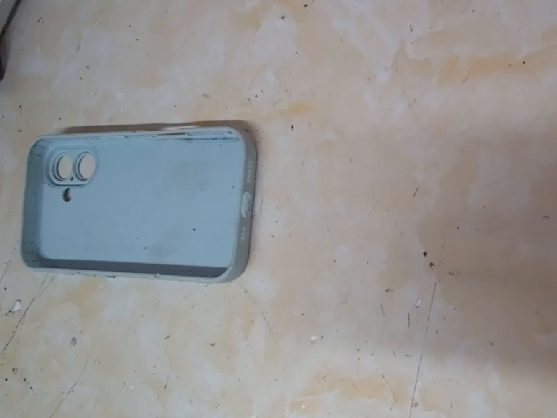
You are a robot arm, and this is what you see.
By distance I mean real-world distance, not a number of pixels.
Prompt: Compute the norm of the vector from pixel (446, 327) to pixel (135, 387).
Response: Best guess: 0.171 m.

Prompt: In this picture, how far from the camera is pixel (446, 327)?
Response: Looks like 0.164 m.

Prompt: Work out how far pixel (470, 118) is from pixel (445, 31).
Response: It comes to 0.042 m.

